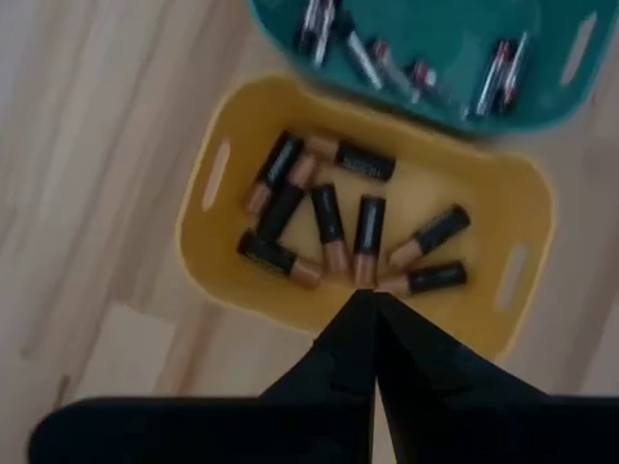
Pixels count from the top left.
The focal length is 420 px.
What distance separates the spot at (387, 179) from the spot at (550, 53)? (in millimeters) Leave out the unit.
107
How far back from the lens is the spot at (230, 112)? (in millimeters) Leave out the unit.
187
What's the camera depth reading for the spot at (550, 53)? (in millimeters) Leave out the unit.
211
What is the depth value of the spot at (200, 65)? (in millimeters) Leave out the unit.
241
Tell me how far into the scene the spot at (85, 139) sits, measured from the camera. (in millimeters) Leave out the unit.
246
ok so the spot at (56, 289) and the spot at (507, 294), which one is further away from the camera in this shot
spot at (56, 289)
